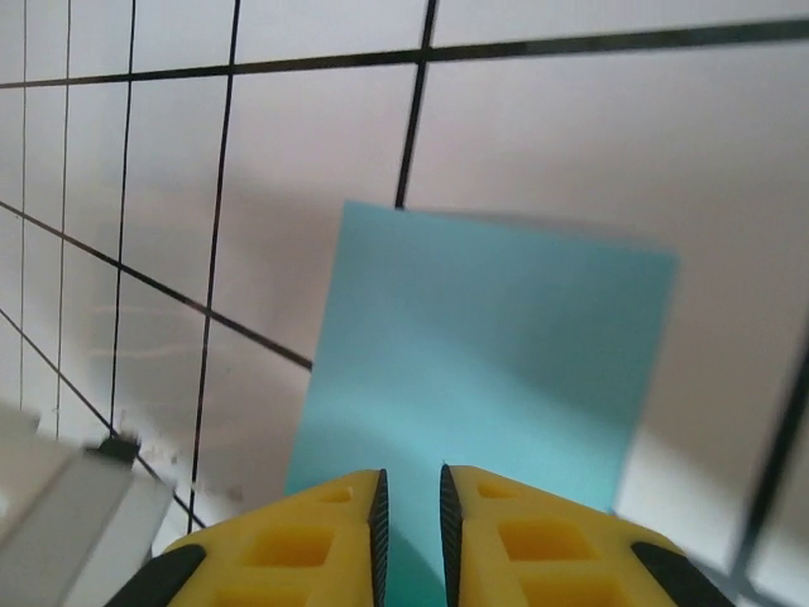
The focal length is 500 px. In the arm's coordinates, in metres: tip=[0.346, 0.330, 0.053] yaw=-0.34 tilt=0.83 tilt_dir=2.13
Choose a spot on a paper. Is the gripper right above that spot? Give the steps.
Paper: pixel (489, 347)
Going straight down, the gripper lands at: (518, 447)
Offset right in the image ≈ -0.007 m
Offset up in the image ≈ 0.024 m
Image right, in the arm's axes = (cos(yaw), sin(yaw)) = (cos(-0.34), sin(-0.34)) = (0.943, -0.333)
Image up, in the arm's axes = (-sin(yaw), cos(yaw)) = (0.333, 0.943)
Move = offset right × image right + offset up × image up = -0.007 × (0.943, -0.333) + 0.024 × (0.333, 0.943) = (0.001, 0.025) m
Goal = tip + move = (0.346, 0.330) + (0.001, 0.025) = (0.347, 0.355) m
Length of the move = √(0.001² + 0.025²) = 0.025 m
Lined up (within 0.02 m)? 0.025 ≥ 0.02, so no
